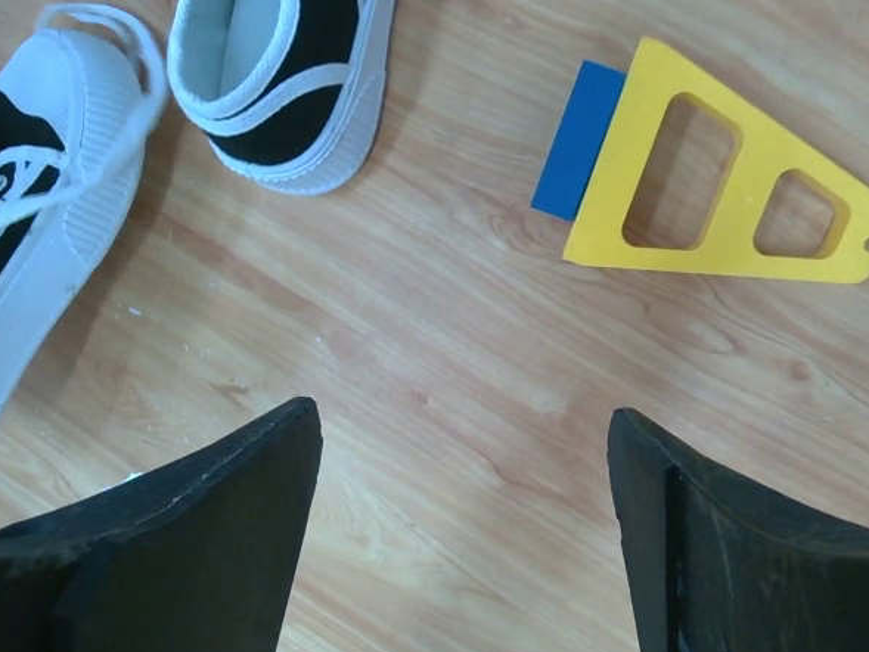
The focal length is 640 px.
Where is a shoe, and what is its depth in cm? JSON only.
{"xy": [278, 50], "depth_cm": 24.0}
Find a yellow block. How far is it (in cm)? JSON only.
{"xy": [772, 154], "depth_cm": 25.8}
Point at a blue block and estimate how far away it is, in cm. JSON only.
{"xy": [599, 80], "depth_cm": 26.1}
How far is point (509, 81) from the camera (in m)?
0.30
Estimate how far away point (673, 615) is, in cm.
9.6
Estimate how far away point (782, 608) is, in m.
0.06
